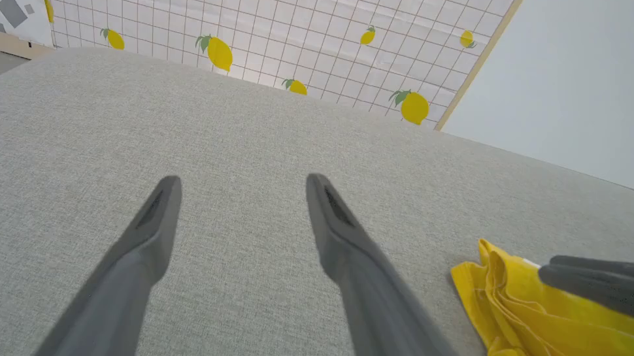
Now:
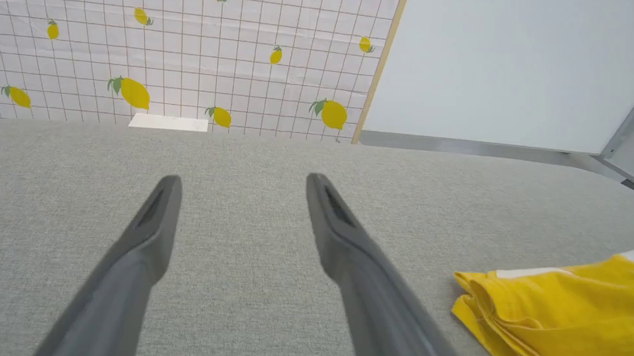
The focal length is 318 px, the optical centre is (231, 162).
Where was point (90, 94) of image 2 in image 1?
[178, 48]
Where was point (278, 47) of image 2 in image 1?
[372, 27]
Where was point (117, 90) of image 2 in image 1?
[203, 48]
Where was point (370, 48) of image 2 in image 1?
[471, 44]
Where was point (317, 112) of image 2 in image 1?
[397, 102]
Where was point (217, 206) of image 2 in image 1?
[311, 152]
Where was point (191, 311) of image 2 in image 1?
[288, 226]
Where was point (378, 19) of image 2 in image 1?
[487, 13]
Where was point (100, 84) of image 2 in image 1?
[190, 40]
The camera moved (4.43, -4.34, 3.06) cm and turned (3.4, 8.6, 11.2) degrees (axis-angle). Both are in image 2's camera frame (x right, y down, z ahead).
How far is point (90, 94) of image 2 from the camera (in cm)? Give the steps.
Same point in image 1: (178, 48)
Lens distortion: small
Without the rotation = (178, 48) rotated by (-3.4, -8.6, -11.2) degrees = (109, 82)
Disparity in x = 109 - 90 = 19 px
Pixels from centre = 109 - 231 = -122 px
Depth = (focal length * move right - pixels from centre * move ahead) / disparity = (318 * 4.43 - (-122) * 3.06) / 19 = (1408.74 - (-373.32)) / 19 = 1782.06 / 19 = 93.8 cm
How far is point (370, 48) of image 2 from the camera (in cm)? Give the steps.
Same point in image 1: (471, 44)
Lens distortion: too large to triangulate
Depth ~ 85.5 cm
